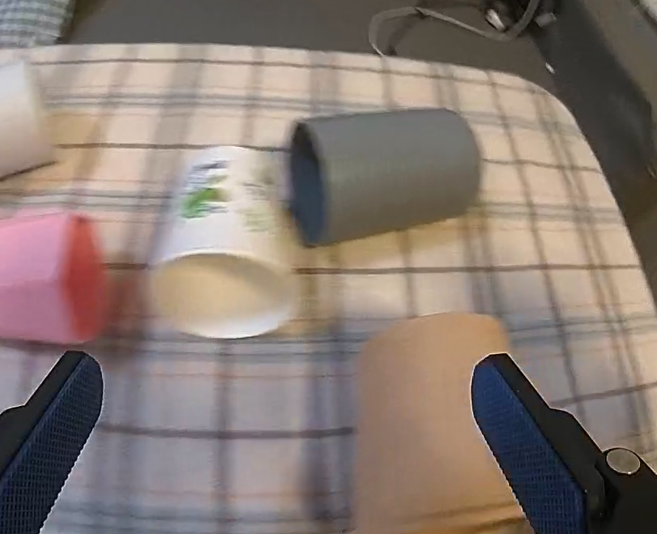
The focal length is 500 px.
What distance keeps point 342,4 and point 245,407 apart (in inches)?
30.12

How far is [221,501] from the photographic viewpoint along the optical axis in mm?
215

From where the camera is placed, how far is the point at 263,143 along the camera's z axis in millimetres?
329

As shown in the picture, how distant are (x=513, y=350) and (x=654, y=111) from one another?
1.780ft

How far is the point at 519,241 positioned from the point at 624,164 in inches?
18.24

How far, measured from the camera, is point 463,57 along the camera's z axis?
768 mm

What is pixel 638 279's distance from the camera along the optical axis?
0.331 meters

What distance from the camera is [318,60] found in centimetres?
38.5

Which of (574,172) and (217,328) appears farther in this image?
(574,172)

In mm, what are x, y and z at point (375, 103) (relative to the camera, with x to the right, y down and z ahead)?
(38, -126, 371)

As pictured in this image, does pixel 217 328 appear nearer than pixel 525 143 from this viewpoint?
Yes

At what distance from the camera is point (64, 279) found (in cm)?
19.4

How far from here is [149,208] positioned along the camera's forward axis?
288 millimetres

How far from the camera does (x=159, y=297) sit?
0.228 meters

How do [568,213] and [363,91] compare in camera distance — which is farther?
[363,91]

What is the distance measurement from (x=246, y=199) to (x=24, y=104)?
14.6 centimetres

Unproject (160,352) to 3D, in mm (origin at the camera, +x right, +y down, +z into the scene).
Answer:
(-86, 45, 246)
